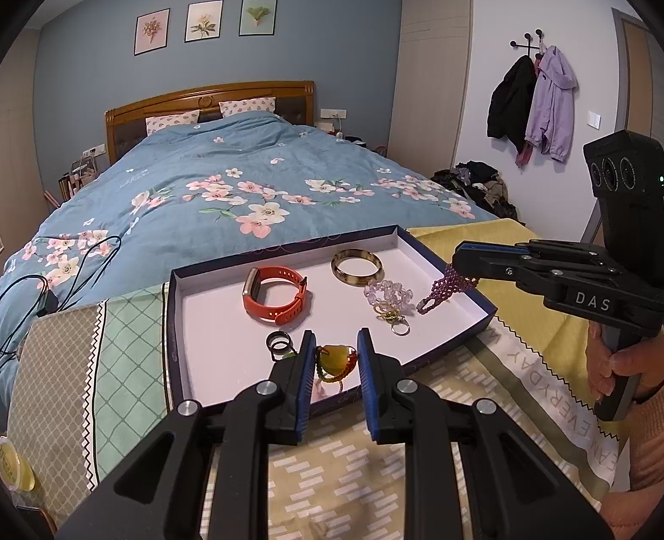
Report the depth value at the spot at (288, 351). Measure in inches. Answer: approximately 8.6 inches
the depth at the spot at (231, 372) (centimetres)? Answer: approximately 19.8 centimetres
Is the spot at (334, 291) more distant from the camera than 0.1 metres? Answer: yes
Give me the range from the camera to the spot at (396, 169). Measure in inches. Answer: approximately 41.9 inches
